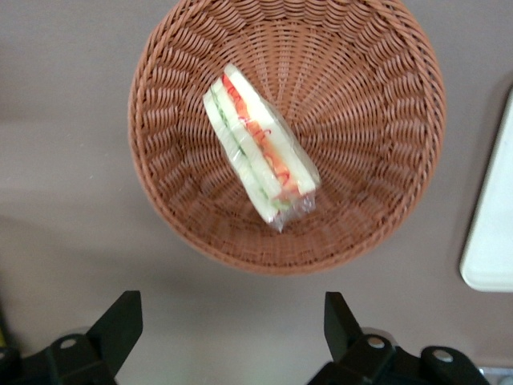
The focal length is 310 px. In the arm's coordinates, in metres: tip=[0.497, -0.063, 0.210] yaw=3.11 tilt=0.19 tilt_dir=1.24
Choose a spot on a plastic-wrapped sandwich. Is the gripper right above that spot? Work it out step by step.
Plastic-wrapped sandwich: pixel (278, 176)
Where the gripper would land: (257, 180)
Gap right in the image: about 0.024 m
Gap up in the image: about 0.040 m
Image right, in the arm's axes = (cos(yaw), sin(yaw)) = (cos(3.11), sin(3.11)) = (-1.000, 0.032)
Image up, in the arm's axes = (-sin(yaw), cos(yaw)) = (-0.032, -1.000)
Move = gap right * image right + gap up * image up = 0.024 * (-1.000, 0.032) + 0.040 * (-0.032, -1.000) = (-0.025, -0.039) m
Target = tip + move = (0.497, -0.063) + (-0.025, -0.039) = (0.472, -0.102) m
Length of the move = sqrt((-0.025)^2 + (-0.039)^2) = 0.046 m
Lined up (within 0.02 m)? 0.046 >= 0.02, so no
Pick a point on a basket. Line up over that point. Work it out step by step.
Basket: pixel (348, 70)
Where the gripper would land: (257, 180)
Gap right in the image: about 0.091 m
Gap up in the image: about 0.118 m
Image right, in the arm's axes = (cos(yaw), sin(yaw)) = (cos(3.11), sin(3.11)) = (-1.000, 0.032)
Image up, in the arm's axes = (-sin(yaw), cos(yaw)) = (-0.032, -1.000)
Move = gap right * image right + gap up * image up = 0.091 * (-1.000, 0.032) + 0.118 * (-0.032, -1.000) = (-0.095, -0.115) m
Target = tip + move = (0.497, -0.063) + (-0.095, -0.115) = (0.402, -0.178) m
Length of the move = sqrt((-0.095)^2 + (-0.115)^2) = 0.149 m
Lined up before the move (within 0.02 m)? 0.149 >= 0.02, so no
